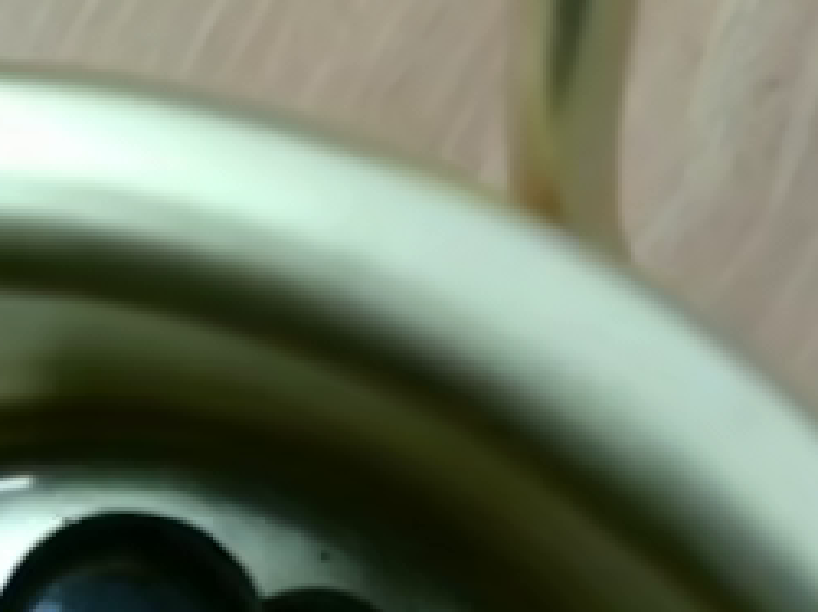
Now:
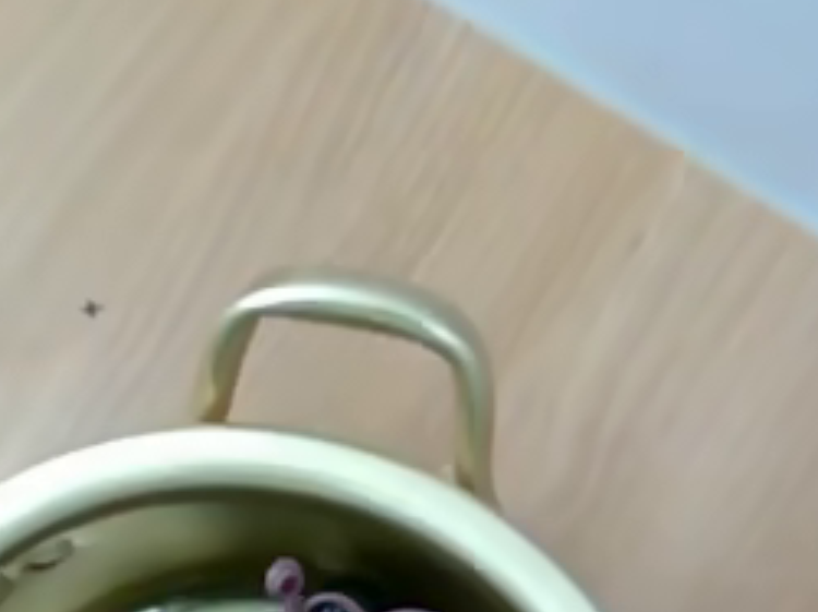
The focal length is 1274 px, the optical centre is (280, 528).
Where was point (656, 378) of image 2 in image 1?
out of view
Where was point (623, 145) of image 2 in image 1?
out of view
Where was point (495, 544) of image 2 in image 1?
[666, 395]
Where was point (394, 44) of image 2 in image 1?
out of view
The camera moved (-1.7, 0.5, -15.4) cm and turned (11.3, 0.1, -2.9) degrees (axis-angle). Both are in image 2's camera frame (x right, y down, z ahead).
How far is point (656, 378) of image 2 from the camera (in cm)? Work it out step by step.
In image 1: out of view, so can't triangulate
Depth ≈ 30.3 cm
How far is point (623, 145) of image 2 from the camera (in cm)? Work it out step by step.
In image 1: out of view, so can't triangulate
Depth ≈ 31.4 cm
